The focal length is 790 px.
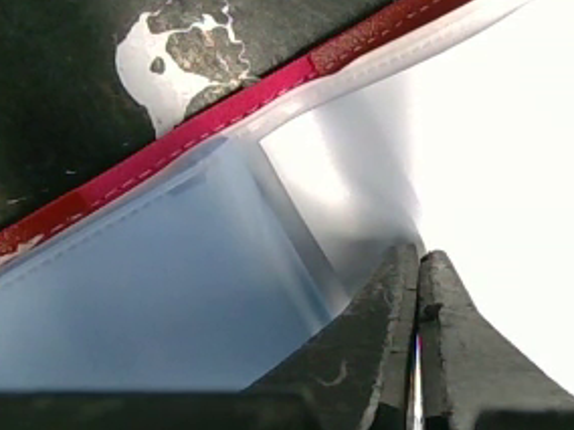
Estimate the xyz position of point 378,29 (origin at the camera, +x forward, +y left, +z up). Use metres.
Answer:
(0.143, -0.017, 0.034)

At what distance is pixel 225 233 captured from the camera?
0.138 metres

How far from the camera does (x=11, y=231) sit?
13.4 cm

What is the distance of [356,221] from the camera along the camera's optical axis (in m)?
0.145

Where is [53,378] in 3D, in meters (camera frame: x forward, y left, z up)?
(0.135, 0.036, -0.026)

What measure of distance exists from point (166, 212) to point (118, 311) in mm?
18

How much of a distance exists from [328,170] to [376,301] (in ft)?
0.121

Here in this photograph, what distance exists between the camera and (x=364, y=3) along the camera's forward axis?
143 mm

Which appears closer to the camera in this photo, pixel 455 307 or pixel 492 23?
pixel 455 307

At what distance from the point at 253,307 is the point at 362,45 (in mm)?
51

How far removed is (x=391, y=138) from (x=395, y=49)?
0.016m

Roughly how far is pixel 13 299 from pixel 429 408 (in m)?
0.080

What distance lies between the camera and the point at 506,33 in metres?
0.145

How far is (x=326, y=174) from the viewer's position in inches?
5.62

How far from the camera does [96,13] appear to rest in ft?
0.435

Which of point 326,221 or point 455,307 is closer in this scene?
point 455,307

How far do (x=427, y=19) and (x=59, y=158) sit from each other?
0.224ft

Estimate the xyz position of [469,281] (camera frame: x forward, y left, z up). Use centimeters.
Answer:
(15.1, -3.6, -1.3)

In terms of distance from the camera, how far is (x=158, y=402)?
36 millimetres

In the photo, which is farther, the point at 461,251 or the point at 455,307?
the point at 461,251

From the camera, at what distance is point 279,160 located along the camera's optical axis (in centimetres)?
14.1
